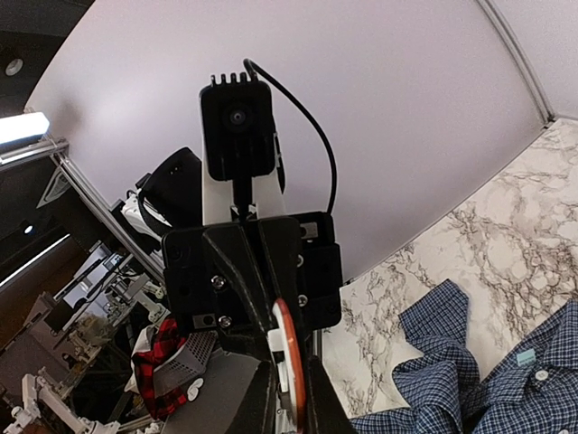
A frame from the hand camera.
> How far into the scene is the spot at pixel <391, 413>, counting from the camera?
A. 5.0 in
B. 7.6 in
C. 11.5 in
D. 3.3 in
C
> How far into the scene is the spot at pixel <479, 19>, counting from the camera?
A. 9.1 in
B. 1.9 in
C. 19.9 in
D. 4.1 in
C
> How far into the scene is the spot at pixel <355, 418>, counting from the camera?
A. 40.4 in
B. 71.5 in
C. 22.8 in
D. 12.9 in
D
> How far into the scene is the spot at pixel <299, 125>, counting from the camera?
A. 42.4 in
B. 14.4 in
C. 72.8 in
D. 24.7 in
D
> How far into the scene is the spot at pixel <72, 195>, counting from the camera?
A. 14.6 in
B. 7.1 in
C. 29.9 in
C
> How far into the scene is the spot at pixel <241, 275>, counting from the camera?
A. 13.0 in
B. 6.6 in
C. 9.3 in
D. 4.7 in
D
